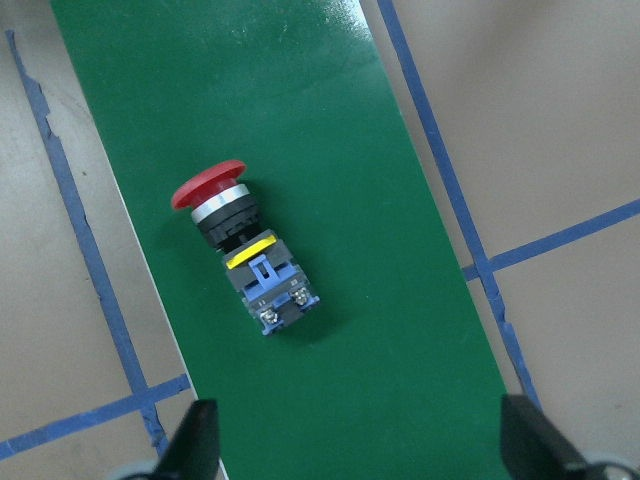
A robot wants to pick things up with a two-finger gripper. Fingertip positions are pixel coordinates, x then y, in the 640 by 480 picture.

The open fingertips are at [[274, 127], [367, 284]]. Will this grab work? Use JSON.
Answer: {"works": false, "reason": "misses"}

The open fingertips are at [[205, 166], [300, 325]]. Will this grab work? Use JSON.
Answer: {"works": true}

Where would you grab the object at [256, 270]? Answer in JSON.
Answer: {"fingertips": [[203, 278], [293, 217]]}

